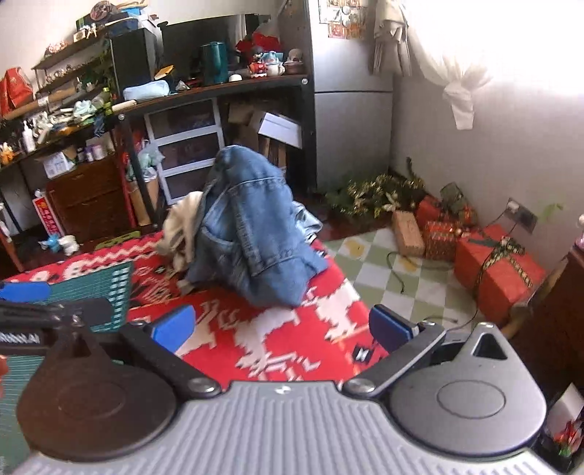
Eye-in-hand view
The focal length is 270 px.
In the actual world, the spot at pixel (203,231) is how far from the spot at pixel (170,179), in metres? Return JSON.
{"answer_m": 1.497}
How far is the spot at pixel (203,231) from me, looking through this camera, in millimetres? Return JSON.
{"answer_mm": 322}
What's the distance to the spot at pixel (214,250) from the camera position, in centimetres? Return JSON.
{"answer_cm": 32.0}
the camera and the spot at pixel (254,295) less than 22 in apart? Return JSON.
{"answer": true}
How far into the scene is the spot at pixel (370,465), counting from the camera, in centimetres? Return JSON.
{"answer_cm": 3.2}
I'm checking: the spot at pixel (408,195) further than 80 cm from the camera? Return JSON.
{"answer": true}
